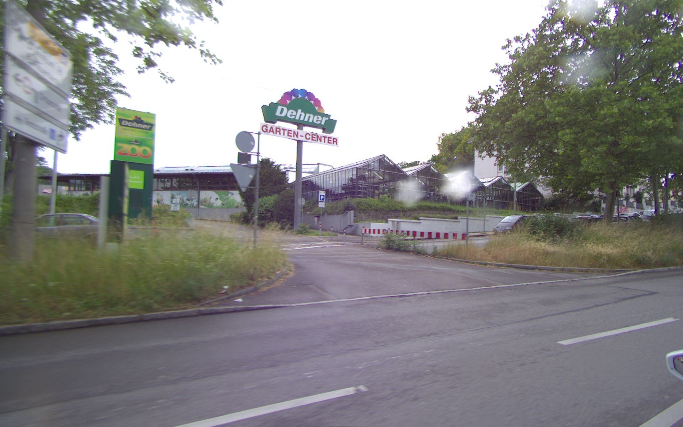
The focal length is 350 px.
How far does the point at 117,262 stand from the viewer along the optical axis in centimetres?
635

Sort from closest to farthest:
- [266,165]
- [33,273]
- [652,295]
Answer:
[33,273] < [652,295] < [266,165]

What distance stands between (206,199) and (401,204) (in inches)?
1169

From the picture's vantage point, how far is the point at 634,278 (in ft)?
31.3

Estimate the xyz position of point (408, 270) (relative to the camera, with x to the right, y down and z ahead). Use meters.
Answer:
(1.88, 1.53, 10.27)

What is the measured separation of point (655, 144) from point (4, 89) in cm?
1918

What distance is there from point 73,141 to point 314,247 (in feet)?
32.4

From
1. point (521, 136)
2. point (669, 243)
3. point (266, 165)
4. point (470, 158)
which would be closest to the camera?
point (669, 243)

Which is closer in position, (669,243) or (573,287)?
(573,287)

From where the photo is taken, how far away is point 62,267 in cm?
588

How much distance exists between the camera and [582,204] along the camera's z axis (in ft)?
150

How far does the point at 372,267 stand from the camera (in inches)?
419

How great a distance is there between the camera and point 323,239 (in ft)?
70.0

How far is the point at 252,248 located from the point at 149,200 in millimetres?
15543

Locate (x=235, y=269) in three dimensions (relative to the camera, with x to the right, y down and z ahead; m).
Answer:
(-2.30, 1.08, 7.41)

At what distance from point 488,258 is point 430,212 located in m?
17.7

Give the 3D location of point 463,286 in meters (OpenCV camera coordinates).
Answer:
(2.86, 1.62, 8.41)

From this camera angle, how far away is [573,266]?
38.4 ft

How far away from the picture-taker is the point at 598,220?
16.9 m

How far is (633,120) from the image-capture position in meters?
13.3

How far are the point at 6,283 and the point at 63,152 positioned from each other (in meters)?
3.01

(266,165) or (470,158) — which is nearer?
(266,165)

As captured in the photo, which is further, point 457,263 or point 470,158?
point 470,158
